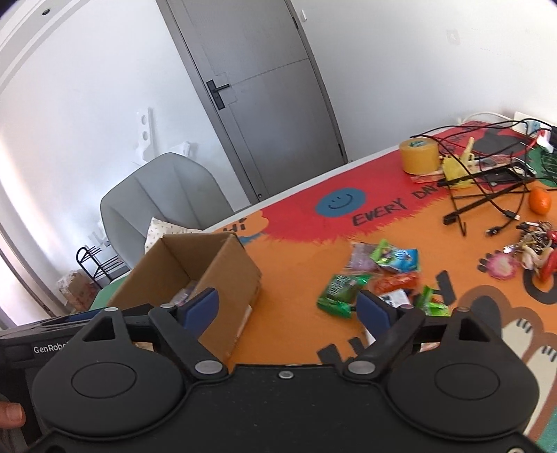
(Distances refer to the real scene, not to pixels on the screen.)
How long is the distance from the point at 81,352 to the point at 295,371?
0.195 ft

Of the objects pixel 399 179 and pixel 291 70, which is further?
pixel 291 70

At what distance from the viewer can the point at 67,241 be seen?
1.836 m

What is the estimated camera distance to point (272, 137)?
188.4 centimetres

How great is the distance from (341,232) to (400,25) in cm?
87.7

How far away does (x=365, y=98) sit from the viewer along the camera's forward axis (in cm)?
126.8

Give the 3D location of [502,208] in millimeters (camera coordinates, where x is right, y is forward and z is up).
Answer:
(328, 292, 32)

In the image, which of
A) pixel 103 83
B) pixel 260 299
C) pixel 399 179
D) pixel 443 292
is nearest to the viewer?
pixel 443 292

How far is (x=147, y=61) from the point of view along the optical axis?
1374mm

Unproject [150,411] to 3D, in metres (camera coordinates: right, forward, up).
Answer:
(-0.027, 0.037, -0.037)

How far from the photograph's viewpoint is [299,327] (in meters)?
0.289

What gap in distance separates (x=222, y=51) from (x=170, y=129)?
68.1 cm

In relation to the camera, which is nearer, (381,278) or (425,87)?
(381,278)

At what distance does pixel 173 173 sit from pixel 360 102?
110.3 centimetres

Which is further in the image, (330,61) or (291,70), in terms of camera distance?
(291,70)

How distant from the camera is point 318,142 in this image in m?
1.982

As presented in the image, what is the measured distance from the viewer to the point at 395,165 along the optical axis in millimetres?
506

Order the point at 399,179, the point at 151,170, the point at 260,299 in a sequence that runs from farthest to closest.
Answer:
the point at 151,170
the point at 399,179
the point at 260,299

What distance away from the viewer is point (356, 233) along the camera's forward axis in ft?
1.267

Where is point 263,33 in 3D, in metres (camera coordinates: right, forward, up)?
(-0.162, 1.469, 1.403)

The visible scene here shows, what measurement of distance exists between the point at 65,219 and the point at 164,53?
167.4 centimetres

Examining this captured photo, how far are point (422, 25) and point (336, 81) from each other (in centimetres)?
98.3

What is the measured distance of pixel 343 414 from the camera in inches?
1.64
